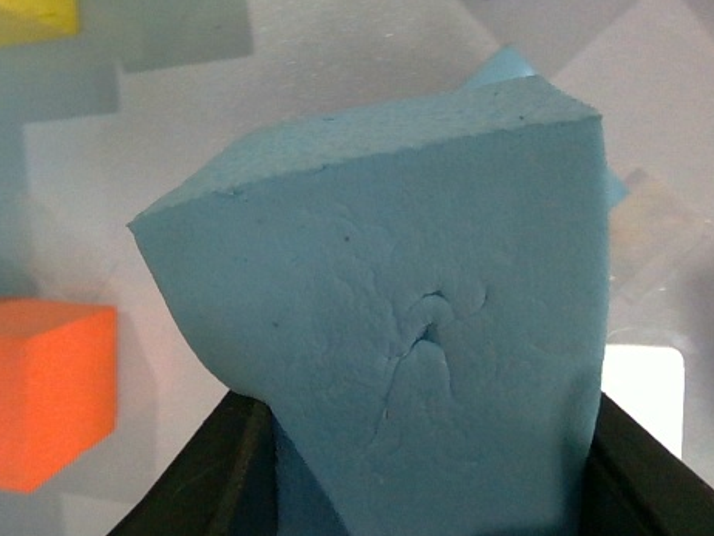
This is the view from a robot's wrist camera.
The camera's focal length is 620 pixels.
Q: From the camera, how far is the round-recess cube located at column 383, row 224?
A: round-recess cube not visible
